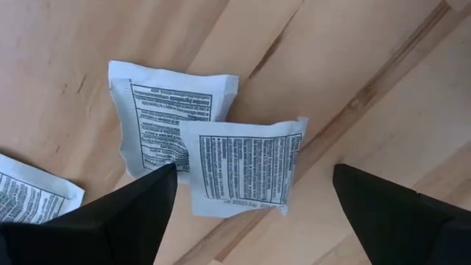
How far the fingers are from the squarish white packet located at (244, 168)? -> About 1.5 centimeters.
